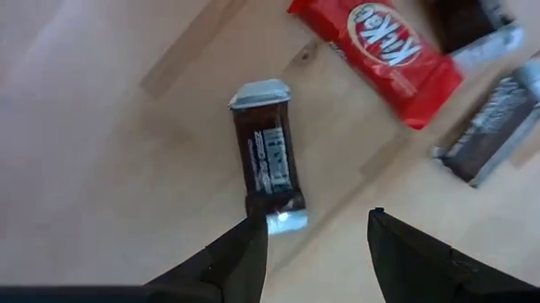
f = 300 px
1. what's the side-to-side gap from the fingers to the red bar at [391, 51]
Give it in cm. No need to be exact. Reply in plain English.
4 cm right or so.
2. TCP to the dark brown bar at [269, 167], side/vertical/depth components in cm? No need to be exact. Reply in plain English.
Roughly 2 cm left, 0 cm up and 5 cm forward.
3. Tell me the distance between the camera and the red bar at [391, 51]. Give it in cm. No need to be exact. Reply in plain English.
14 cm, roughly.
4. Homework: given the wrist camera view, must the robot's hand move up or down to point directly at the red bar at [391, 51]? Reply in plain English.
Up, toward the red bar at [391, 51].
